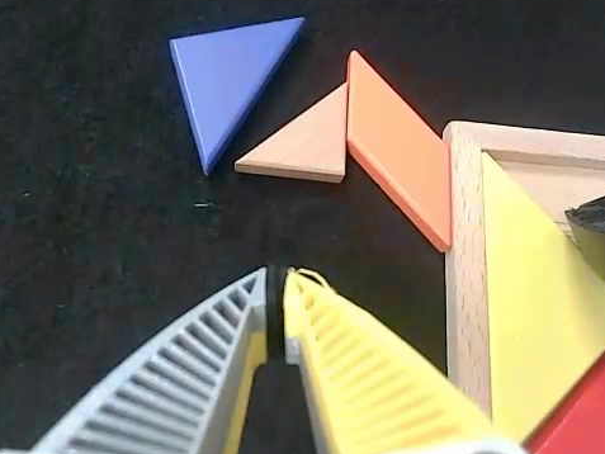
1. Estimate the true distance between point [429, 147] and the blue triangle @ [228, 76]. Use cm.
7.1
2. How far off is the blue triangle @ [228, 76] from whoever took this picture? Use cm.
18.7
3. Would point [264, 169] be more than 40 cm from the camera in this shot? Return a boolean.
false
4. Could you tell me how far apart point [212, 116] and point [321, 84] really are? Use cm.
4.1
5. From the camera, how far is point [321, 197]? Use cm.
18.7
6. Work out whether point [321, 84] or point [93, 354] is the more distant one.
point [321, 84]
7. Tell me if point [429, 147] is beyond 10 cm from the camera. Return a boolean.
true
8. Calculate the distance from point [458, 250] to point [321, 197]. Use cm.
4.6
